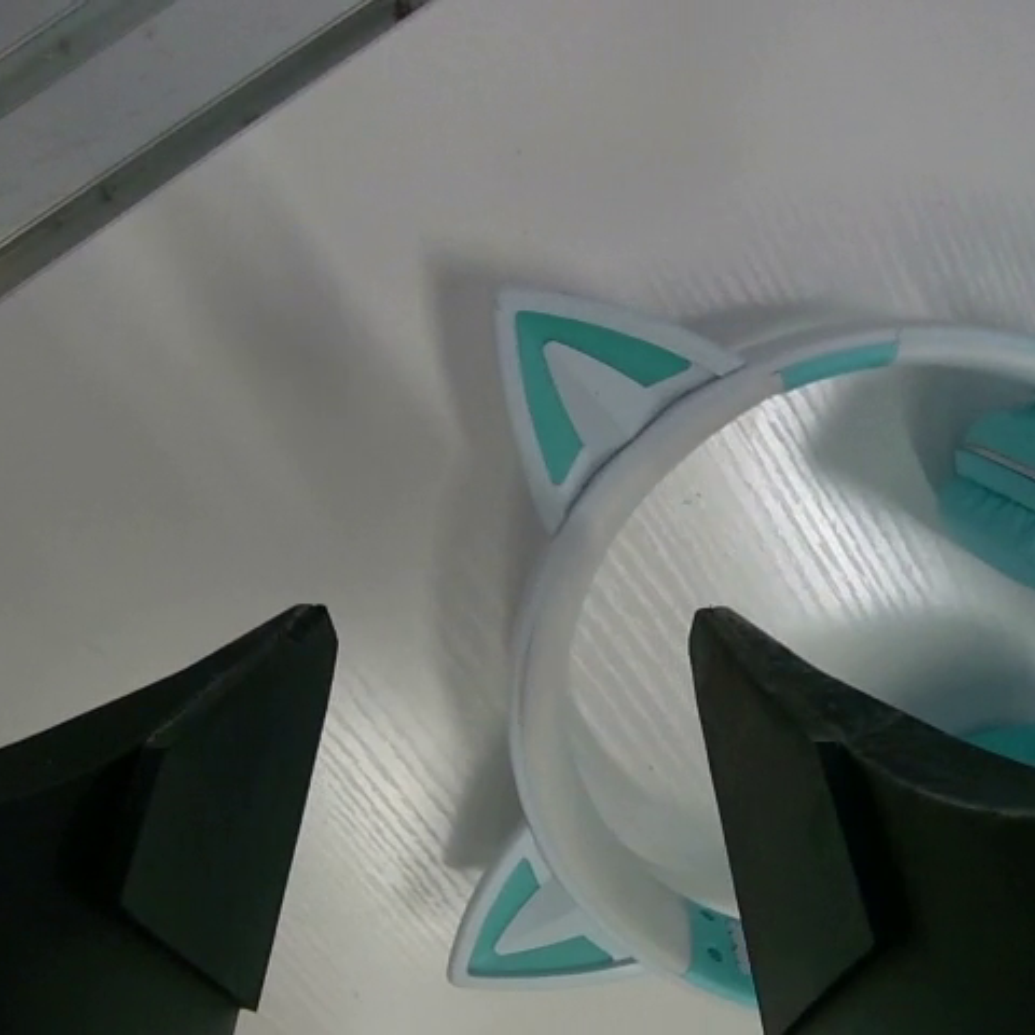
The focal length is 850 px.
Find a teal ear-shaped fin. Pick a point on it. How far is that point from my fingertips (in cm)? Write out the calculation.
Where the fingertips would meet: at (507, 621), depth ≈ 14.9 cm
Teal ear-shaped fin: at (589, 367), depth ≈ 16.9 cm
Ahead = object depth − fingertip depth = 16.9 − 14.9 = 2.0 cm
Right of the fingertips ≈ 1.6 cm
Down from the fingertips ≈ -4.9 cm
Total distance = √(ahead² + right² + down²) = √(2.0² + 1.6² + (-4.9)²) = 5.5 cm
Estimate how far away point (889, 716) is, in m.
0.095
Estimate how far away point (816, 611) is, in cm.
22.0
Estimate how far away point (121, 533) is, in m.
0.191
